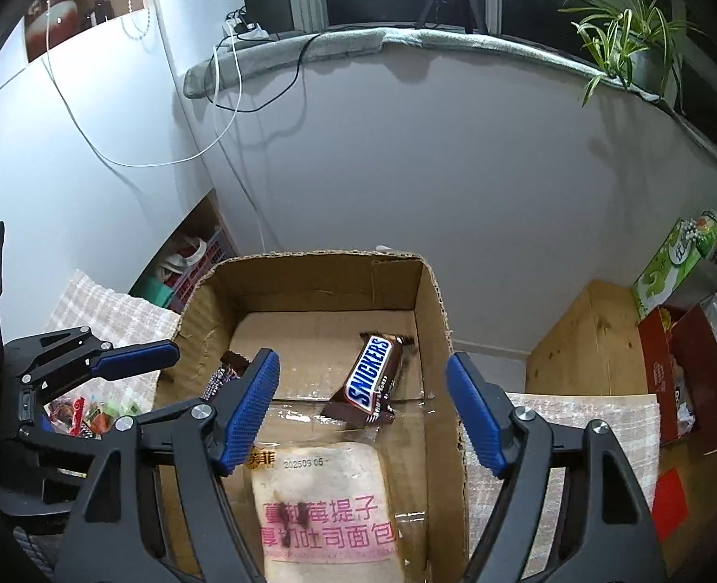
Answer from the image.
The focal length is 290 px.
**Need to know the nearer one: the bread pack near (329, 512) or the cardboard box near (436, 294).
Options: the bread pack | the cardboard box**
the bread pack

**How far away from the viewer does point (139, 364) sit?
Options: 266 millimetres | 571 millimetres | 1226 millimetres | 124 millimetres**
124 millimetres

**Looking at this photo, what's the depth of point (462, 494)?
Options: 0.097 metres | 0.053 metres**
0.097 metres

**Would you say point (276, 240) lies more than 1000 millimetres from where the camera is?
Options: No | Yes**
No

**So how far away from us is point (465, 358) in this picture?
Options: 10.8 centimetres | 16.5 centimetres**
10.8 centimetres

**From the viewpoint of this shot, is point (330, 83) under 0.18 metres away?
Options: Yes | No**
No

